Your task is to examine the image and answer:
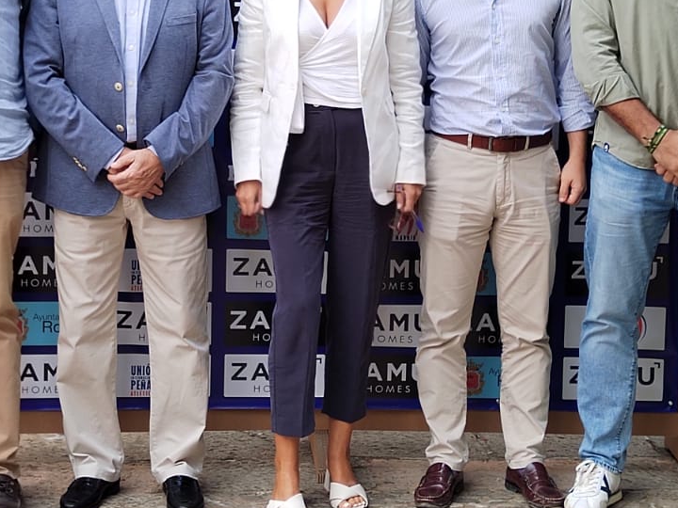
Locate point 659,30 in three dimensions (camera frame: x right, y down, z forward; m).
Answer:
(0.95, -0.66, 4.12)

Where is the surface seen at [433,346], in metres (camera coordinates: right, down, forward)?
(0.30, 0.29, 4.44)

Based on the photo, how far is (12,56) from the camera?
4.04 m

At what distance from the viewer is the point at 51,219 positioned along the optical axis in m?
4.49

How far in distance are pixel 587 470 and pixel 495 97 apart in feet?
3.92

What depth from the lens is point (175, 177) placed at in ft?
13.7

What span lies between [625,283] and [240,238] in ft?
4.11

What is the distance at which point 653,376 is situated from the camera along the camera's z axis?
4.81 m

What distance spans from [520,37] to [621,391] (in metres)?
1.16

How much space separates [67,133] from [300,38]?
746 mm

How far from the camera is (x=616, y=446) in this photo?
4436 mm

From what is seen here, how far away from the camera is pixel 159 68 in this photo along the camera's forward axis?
4.10 m

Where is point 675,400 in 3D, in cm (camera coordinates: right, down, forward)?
(114, 49, 482)

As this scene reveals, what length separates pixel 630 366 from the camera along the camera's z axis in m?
4.44

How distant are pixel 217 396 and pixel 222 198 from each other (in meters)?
0.69

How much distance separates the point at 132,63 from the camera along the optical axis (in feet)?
13.4

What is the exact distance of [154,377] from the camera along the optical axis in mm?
4368

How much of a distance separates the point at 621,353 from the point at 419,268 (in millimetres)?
715
